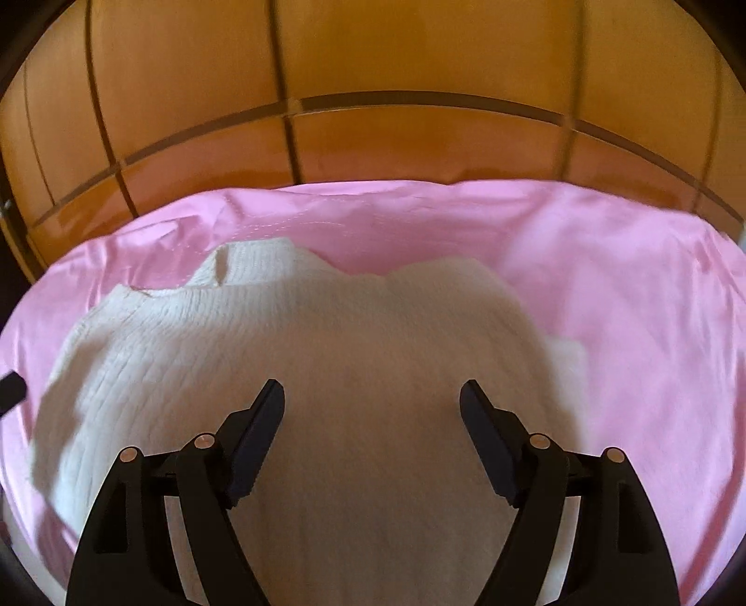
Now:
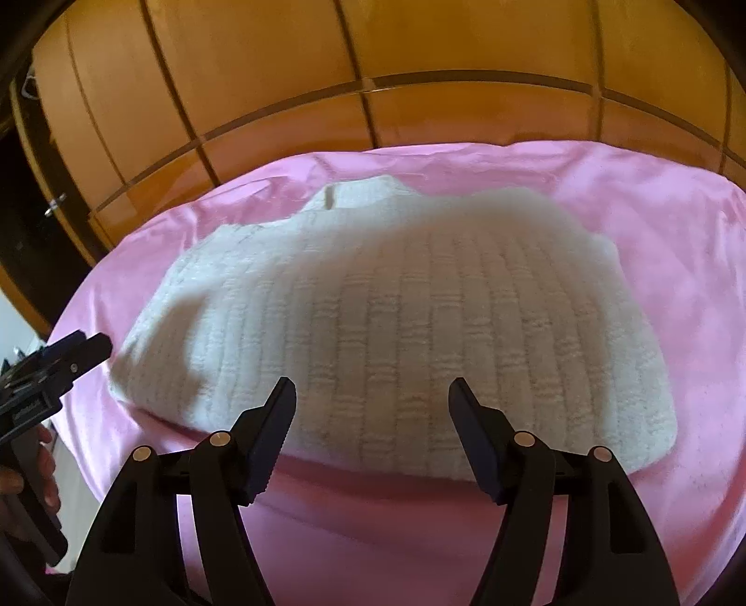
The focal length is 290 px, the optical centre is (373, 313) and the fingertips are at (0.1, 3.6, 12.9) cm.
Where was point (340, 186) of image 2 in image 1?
[235, 248]
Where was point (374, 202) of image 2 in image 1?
[271, 277]
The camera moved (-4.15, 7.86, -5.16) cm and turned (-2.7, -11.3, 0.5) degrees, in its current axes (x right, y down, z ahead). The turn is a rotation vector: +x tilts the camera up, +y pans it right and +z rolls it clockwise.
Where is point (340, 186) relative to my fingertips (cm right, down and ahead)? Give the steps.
Same point in image 1: (235, 248)
Lens distortion: too large to triangulate
Depth by eye ≈ 29.9 cm
Right of the camera ≈ -3.7 cm
Down from the camera ≈ -14.1 cm
Offset = (right, down, depth) - fingertips = (-3.7, -14.1, 29.9) - (0.1, 3.6, 12.9) = (-3.8, -17.7, 17.0) cm
Is that point where the fingertips would close? no
